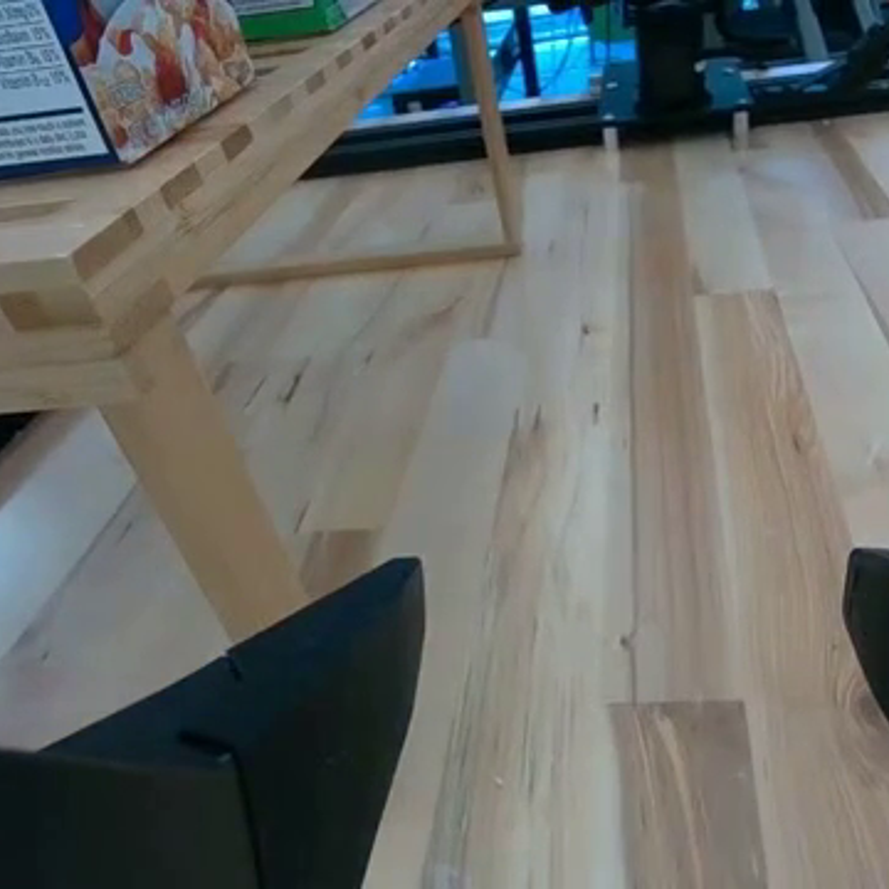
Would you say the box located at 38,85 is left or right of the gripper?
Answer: left
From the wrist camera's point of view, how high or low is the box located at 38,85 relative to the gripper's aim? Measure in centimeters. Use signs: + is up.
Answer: 7.0
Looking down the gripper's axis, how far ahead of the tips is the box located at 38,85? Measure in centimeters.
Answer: 6.7
